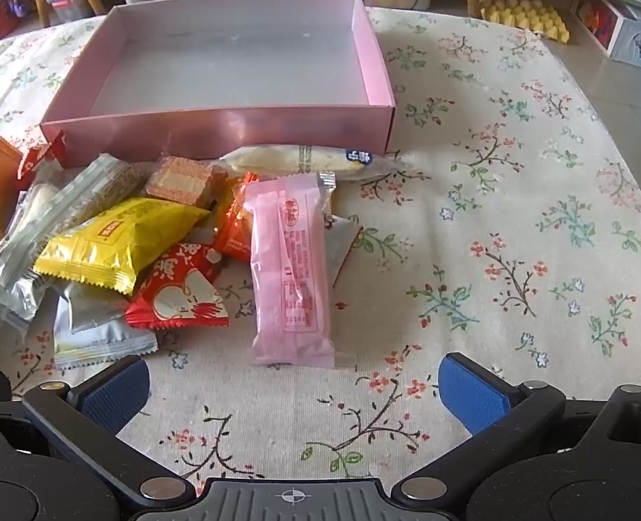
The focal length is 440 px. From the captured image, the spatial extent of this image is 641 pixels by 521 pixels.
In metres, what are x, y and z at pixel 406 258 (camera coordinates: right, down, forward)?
(0.051, -0.001, 0.262)

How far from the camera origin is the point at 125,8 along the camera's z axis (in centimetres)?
36.0

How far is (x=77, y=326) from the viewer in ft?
0.64

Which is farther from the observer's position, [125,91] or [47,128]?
[125,91]

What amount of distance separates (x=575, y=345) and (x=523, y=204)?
0.11m

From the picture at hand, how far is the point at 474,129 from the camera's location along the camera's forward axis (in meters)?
0.33

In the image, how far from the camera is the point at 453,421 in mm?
207

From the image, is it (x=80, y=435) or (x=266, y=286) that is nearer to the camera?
(x=80, y=435)

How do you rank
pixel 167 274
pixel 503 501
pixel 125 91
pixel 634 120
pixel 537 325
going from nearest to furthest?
pixel 503 501 → pixel 167 274 → pixel 537 325 → pixel 125 91 → pixel 634 120

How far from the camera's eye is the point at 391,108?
0.27m

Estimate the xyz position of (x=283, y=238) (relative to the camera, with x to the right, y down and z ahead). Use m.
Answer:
(-0.018, -0.011, 0.218)

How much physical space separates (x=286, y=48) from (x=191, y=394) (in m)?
0.32

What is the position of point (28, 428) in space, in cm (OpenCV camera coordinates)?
(-5.8, 3.5, 7.1)

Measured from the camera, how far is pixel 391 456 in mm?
198

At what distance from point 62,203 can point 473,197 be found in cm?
26.2

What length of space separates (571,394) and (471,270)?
9.6 centimetres

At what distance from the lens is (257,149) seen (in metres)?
0.27

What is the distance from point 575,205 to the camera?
28.8 centimetres

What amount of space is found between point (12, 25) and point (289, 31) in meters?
1.33

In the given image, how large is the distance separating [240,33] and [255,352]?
1.087ft

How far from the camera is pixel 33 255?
0.20 m

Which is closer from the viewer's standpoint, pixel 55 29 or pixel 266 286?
pixel 266 286

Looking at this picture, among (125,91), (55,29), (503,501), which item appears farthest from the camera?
(55,29)
